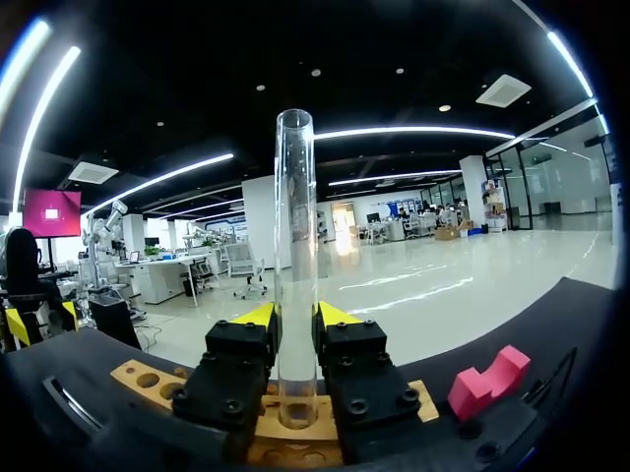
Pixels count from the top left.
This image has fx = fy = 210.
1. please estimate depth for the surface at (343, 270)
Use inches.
156.1 inches.
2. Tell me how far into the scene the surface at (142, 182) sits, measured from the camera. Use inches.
154.3 inches.
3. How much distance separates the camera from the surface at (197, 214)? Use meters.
5.376 meters.
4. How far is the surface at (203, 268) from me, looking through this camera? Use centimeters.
370.0 centimeters.
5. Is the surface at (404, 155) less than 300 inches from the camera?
Yep.
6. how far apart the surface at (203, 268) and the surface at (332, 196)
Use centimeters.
364.7 centimeters.
